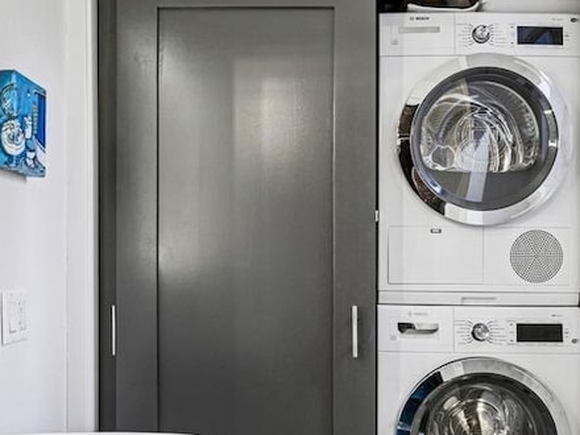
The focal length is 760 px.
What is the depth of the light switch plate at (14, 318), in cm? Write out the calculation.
Opposite edges: (14, 290), (14, 344)
Physical span ≈ 12.8 cm
Span in pixels = 344 - 290 = 54 px
Distance = focal length * physical span / span in pixels = 760 * 12.8 / 54 = 180.1 cm
